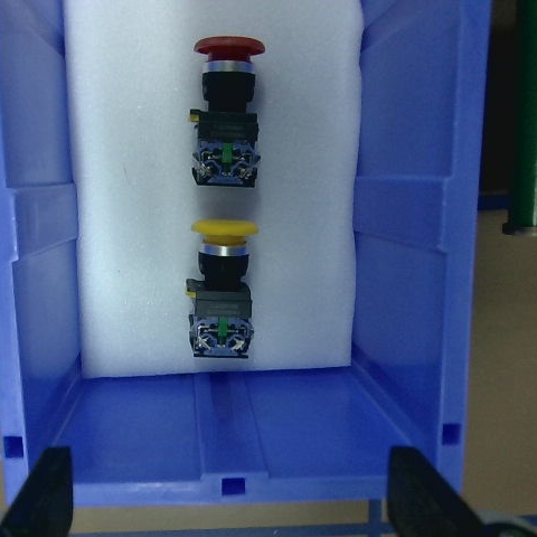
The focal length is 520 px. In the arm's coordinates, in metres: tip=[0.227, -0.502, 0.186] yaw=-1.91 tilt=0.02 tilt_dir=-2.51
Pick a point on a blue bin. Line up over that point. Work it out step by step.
Blue bin: at (279, 435)
Where the gripper would land: (213, 340)
Error right in the image ≈ 0.031 m
Error up in the image ≈ -0.041 m
Image right, in the arm's axes = (cos(yaw), sin(yaw)) = (cos(-1.91), sin(-1.91)) = (-0.333, -0.943)
Image up, in the arm's axes = (-sin(yaw), cos(yaw)) = (0.943, -0.333)
Move = error right × image right + error up × image up = 0.031 × (-0.333, -0.943) + (-0.041) × (0.943, -0.333) = (-0.049, -0.016) m
New position = tip + move = (0.227, -0.502) + (-0.049, -0.016) = (0.178, -0.518) m
Distance to move = √((-0.049)² + (-0.016)²) = 0.052 m
Already lined up (within 0.02 m)? 0.052 ≥ 0.02, so no
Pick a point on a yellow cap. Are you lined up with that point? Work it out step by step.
Yellow cap: at (219, 232)
Where the gripper would land: (213, 340)
Error right in the image ≈ 0.005 m
Error up in the image ≈ 0.062 m
Image right, in the arm's axes = (cos(yaw), sin(yaw)) = (cos(-1.91), sin(-1.91)) = (-0.333, -0.943)
Image up, in the arm's axes = (-sin(yaw), cos(yaw)) = (0.943, -0.333)
Move = error right × image right + error up × image up = 0.005 × (-0.333, -0.943) + 0.062 × (0.943, -0.333) = (0.057, -0.025) m
New position = tip + move = (0.227, -0.502) + (0.057, -0.025) = (0.284, -0.527) m
Distance to move = √(0.057² + (-0.025)²) = 0.062 m
Lined up (within 0.02 m)? 0.062 ≥ 0.02, so no
